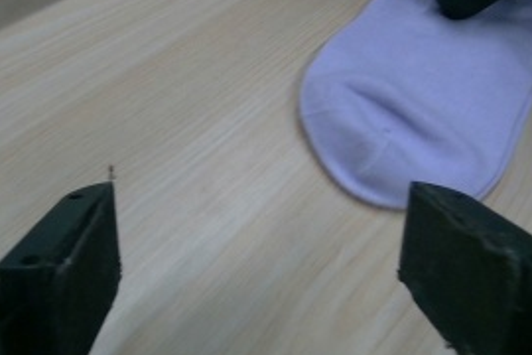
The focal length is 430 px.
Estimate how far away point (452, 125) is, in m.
0.174
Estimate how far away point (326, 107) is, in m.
0.170
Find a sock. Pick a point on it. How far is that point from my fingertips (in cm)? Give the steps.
Where the fingertips would meet: at (263, 206), depth ≈ 11.4 cm
Sock: at (416, 101), depth ≈ 17.6 cm
Forward = object depth - fingertip depth = 17.6 - 11.4 = 6.2 cm
Right of the fingertips ≈ 6.9 cm
Down from the fingertips ≈ -3.9 cm
Straight-line distance = √(forward² + right² + down²) = √(6.2² + 6.9² + (-3.9)²) = 10.1 cm
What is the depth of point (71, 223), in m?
0.076
